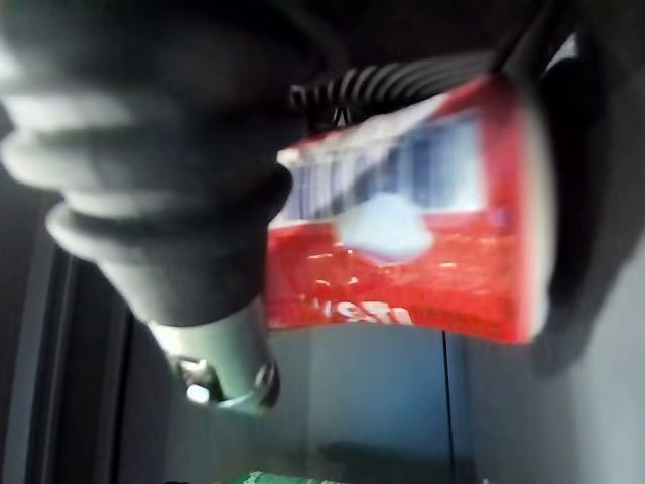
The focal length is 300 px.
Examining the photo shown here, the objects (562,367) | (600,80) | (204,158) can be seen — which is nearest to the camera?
(204,158)

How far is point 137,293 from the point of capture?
69 millimetres

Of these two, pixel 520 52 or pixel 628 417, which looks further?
pixel 520 52

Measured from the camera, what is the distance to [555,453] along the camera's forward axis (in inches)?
3.95

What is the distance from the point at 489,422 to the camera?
0.546ft

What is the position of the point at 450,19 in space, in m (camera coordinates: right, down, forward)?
(0.031, -0.053, 0.068)

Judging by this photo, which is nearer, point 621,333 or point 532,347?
point 621,333

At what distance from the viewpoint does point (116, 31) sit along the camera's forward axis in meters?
0.04

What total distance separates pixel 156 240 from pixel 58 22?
0.112 feet

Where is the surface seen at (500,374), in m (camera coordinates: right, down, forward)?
(0.090, 0.058, 0.147)

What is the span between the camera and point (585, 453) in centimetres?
8.5

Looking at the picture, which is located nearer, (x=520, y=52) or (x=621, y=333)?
(x=621, y=333)

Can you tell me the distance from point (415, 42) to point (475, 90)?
18 mm

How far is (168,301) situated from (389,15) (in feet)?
0.26

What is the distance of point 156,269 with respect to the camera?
64 millimetres

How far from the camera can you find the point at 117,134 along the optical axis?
0.05 m

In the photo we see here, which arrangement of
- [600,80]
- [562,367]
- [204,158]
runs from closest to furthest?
[204,158] < [600,80] < [562,367]

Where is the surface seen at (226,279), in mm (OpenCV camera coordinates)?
(-20, 6, 70)

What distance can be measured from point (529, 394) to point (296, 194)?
118 millimetres

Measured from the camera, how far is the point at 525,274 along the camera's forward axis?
0.08m

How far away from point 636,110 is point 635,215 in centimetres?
2.3

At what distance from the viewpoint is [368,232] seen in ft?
0.30
